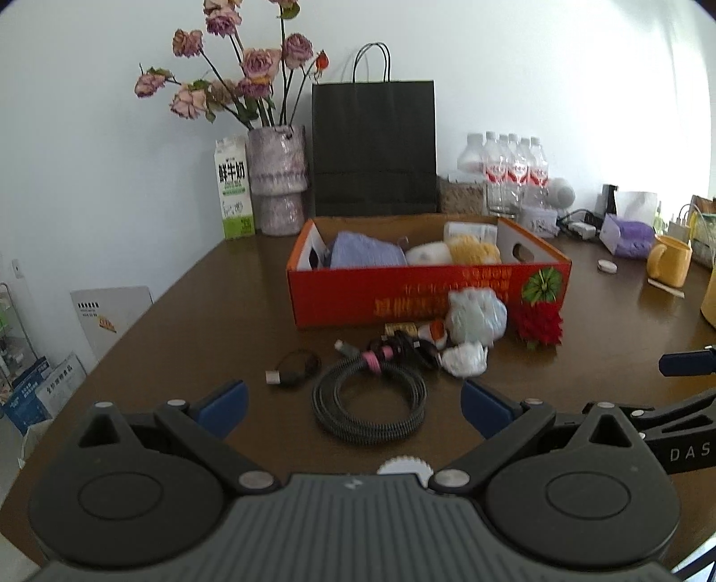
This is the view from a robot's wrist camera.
(1) Quick one: depth of pixel 358,243?
(A) 880 mm
(B) 467 mm
(C) 1659 mm
Solution: (B) 467 mm
(2) Is it pixel 352,304 or pixel 326,191 that's closer to the camera?
(A) pixel 326,191
(B) pixel 352,304
Solution: (B) pixel 352,304
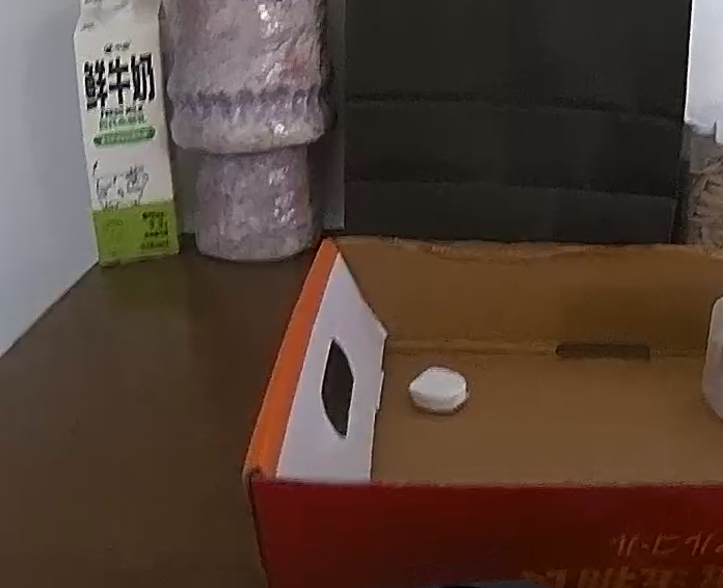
(3) Quick one: depth of pixel 588,277?
(A) 437 mm
(B) 635 mm
Solution: (A) 437 mm
(4) Is it pixel 642,285 or pixel 651,2 that's closer to the camera?
(A) pixel 651,2
(B) pixel 642,285
Solution: (B) pixel 642,285
